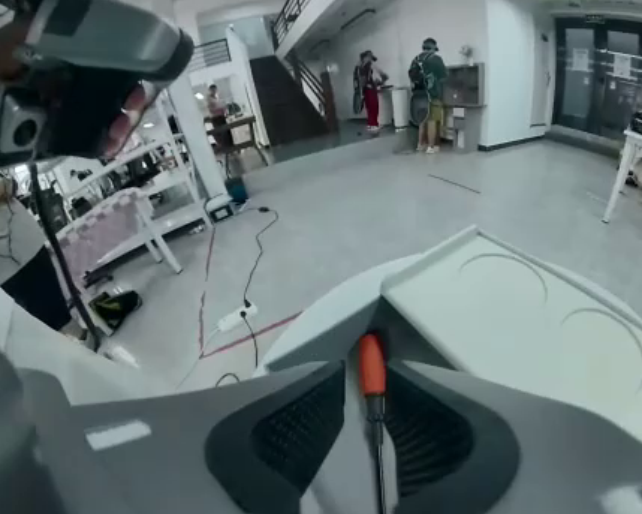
1. Who's closer to the camera, the spot at pixel (210, 258) or the spot at pixel (552, 117)?
The spot at pixel (210, 258)
2. The spot at pixel (329, 174) — depth? Use meters.
2.80 metres
3. Measure the spot at pixel (427, 221) to the spot at pixel (329, 174), straight line. Use meters.
1.64 metres
4. Depth of the spot at pixel (310, 180) from the viewer? Use meters.
2.78 metres
5. I wonder if the spot at pixel (478, 192) is further away from the camera than the spot at pixel (499, 212). (yes/no)
Yes
6. Say the depth of the spot at pixel (427, 221). Use meters.
1.54 metres
7. How far does the spot at pixel (210, 258) sit from the spot at pixel (310, 180)? Use meters.
1.54 metres
